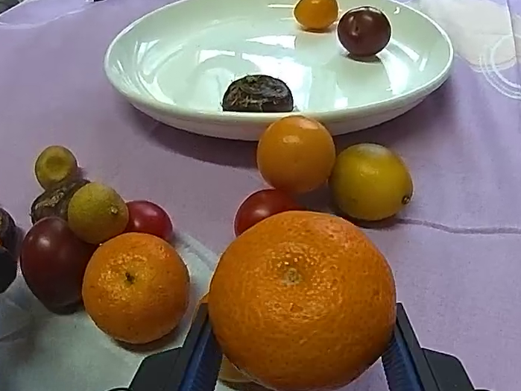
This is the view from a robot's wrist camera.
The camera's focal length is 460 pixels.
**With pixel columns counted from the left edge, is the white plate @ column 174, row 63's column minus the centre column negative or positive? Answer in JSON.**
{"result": "negative"}

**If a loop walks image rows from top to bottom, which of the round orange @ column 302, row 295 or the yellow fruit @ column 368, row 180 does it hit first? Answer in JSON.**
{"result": "the yellow fruit"}

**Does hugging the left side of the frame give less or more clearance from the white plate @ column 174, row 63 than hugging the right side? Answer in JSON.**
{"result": "less"}

